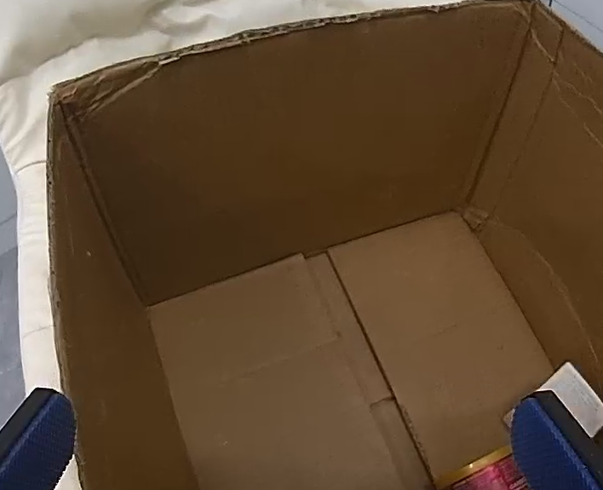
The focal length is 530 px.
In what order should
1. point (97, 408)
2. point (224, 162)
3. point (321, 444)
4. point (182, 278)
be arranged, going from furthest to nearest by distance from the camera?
point (182, 278)
point (321, 444)
point (224, 162)
point (97, 408)

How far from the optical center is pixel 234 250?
38.7cm

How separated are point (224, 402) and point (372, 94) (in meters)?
0.232

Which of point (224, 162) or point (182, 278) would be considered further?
point (182, 278)

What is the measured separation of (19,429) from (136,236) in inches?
9.98

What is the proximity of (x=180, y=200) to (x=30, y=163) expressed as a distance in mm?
148

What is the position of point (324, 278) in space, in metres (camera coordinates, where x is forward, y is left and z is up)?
(0.418, -0.018, -0.027)

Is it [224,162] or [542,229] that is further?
[542,229]

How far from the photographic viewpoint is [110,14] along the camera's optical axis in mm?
381

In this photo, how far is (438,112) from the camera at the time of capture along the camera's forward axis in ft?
1.131

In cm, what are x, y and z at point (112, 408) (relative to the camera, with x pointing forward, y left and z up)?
(19.0, 7.4, -6.4)

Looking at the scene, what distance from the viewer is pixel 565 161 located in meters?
0.317

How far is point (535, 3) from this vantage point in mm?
284

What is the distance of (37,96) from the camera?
361 mm

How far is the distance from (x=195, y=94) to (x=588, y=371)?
328 mm

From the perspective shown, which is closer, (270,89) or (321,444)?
(270,89)

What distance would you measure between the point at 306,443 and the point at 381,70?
0.812ft

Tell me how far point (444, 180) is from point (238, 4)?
9.60 inches

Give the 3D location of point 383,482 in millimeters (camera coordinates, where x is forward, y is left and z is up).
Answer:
(323, -56, -159)

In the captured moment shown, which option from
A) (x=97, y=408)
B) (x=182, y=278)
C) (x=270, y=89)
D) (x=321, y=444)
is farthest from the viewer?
(x=182, y=278)

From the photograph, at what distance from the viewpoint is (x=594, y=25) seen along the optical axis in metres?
1.276

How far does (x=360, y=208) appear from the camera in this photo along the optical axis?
40.3 centimetres

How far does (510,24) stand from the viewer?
11.71 inches
